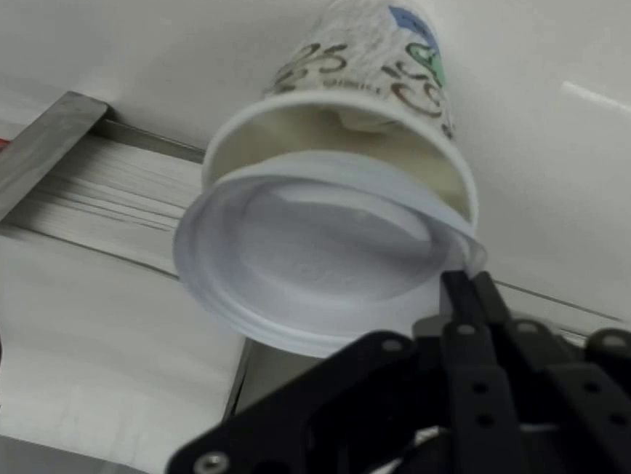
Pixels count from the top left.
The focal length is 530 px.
Need depth of the white lid at (x=319, y=253) from the camera. A rough figure will do. Reply in plain English.
About 19 cm from the camera.
If you measured from the camera, how much farther would the point at (x=194, y=355) be than the point at (x=351, y=215)? A rough figure will do. Reply in plain English.
Looks like 10 cm.
Can you measure the point at (x=553, y=71) to the white lid at (x=319, y=253)? A rough figure will do. Reply in plain English.
The distance is about 14 cm.
Quick check: how far is the point at (x=382, y=229) from the point at (x=351, y=215)? A rough figure will do. Reply in plain English.
Roughly 1 cm.
